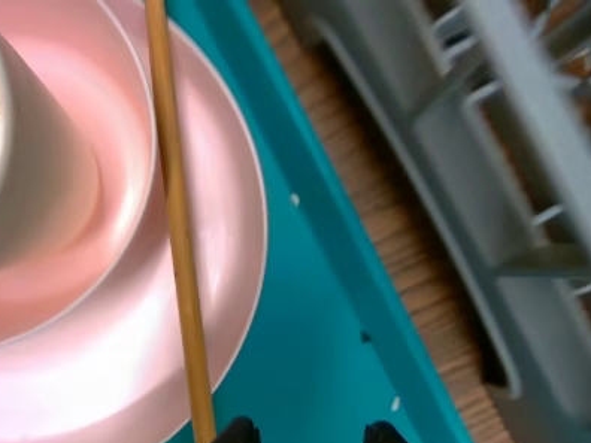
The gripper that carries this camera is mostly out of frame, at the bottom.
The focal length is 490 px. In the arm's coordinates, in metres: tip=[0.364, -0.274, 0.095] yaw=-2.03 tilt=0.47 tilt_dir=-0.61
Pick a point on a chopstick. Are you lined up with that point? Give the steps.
Chopstick: at (157, 23)
Going straight down, the gripper lands at: (291, 358)
Offset right in the picture: about -0.049 m
Offset up in the picture: about 0.119 m
Picture right, in the arm's axes = (cos(yaw), sin(yaw)) = (cos(-2.03), sin(-2.03)) = (-0.443, -0.896)
Picture up, in the arm's axes = (-sin(yaw), cos(yaw)) = (0.896, -0.443)
Move = offset right * picture right + offset up * picture up = -0.049 * (-0.443, -0.896) + 0.119 * (0.896, -0.443) = (0.128, -0.009) m
New position = tip + move = (0.364, -0.274) + (0.128, -0.009) = (0.492, -0.283) m
Distance to move = sqrt(0.128^2 + (-0.009)^2) = 0.128 m
Lined up (within 0.02 m)? 0.128 >= 0.02, so no
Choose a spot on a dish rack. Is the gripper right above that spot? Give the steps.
Dish rack: at (569, 157)
Going straight down, the gripper lands at: (291, 358)
Offset right in the picture: about 0.052 m
Offset up in the picture: about 0.057 m
Picture right, in the arm's axes = (cos(yaw), sin(yaw)) = (cos(-2.03), sin(-2.03)) = (-0.443, -0.896)
Picture up, in the arm's axes = (-sin(yaw), cos(yaw)) = (0.896, -0.443)
Move = offset right * picture right + offset up * picture up = 0.052 * (-0.443, -0.896) + 0.057 * (0.896, -0.443) = (0.028, -0.072) m
New position = tip + move = (0.364, -0.274) + (0.028, -0.072) = (0.392, -0.346) m
Distance to move = sqrt(0.028^2 + (-0.072)^2) = 0.077 m
Lined up (within 0.02 m)? 0.077 >= 0.02, so no
